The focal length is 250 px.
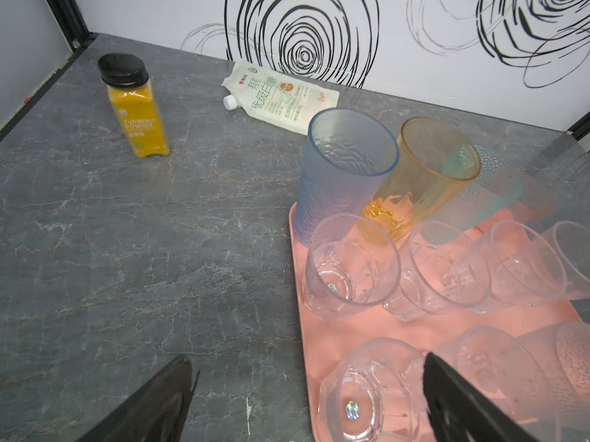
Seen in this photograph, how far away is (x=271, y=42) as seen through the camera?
1.729 feet

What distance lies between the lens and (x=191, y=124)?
0.397m

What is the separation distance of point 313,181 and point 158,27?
0.523m

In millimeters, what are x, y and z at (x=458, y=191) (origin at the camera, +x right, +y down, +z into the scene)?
(154, -26, 225)

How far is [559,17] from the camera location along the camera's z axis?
1.533ft

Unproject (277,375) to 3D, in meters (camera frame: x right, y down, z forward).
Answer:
(-0.016, 0.140, 0.239)

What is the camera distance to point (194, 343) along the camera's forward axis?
9.56 inches

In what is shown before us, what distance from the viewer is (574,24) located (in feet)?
1.558

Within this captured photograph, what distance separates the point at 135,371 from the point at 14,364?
93 millimetres

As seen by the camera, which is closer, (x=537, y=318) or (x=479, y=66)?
(x=537, y=318)

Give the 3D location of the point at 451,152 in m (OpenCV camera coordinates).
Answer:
(0.169, -0.069, 0.258)

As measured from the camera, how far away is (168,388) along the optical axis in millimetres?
80

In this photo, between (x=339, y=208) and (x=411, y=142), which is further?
(x=411, y=142)

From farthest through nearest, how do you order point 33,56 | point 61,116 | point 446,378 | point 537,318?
point 33,56 > point 61,116 > point 537,318 > point 446,378

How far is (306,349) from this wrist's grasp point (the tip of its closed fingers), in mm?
172

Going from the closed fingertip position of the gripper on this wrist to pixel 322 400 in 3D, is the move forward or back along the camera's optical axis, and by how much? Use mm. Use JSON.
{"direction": "forward", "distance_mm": 134}

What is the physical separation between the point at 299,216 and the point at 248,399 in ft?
0.569

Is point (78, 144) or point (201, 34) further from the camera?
point (201, 34)

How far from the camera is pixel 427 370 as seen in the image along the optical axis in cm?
8.7

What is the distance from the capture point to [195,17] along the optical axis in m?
0.499

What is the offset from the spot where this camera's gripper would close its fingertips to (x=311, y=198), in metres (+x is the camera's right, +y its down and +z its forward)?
(0.012, -0.072, 0.148)

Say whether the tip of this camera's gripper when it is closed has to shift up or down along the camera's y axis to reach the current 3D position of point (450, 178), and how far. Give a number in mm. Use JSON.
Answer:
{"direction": "up", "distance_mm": 87}

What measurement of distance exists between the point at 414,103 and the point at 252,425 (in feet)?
2.036

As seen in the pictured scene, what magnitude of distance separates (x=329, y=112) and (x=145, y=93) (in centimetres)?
21.0

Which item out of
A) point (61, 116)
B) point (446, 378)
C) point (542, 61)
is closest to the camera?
point (446, 378)

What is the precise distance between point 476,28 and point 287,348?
2.178 ft

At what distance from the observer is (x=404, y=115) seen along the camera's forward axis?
520mm
